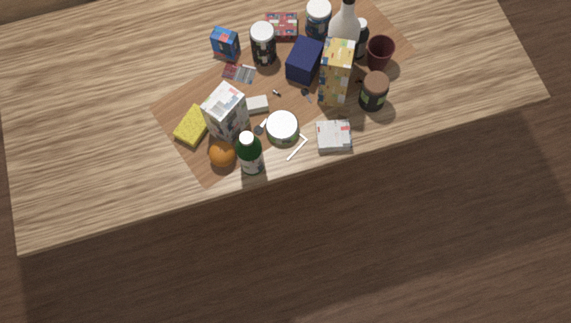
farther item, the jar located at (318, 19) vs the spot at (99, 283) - the spot at (99, 283)
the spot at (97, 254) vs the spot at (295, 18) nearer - the spot at (295, 18)
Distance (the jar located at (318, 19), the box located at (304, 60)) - 0.12 m
